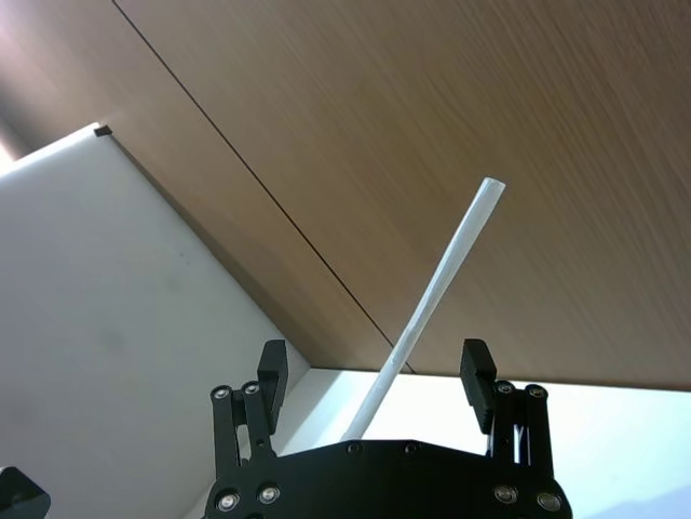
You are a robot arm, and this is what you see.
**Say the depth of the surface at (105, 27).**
Depth: 59.0 cm.

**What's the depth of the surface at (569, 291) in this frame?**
Looks like 39.8 cm.

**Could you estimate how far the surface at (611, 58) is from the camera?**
Roughly 26.1 cm from the viewpoint.

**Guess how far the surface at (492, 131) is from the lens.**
It's 34.1 cm away.

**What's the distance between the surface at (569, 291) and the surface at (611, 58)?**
That's roughly 21.1 cm.

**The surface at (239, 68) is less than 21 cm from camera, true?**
no

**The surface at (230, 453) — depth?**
Depth: 12.6 cm.

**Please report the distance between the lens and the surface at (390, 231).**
Its depth is about 50.3 cm.

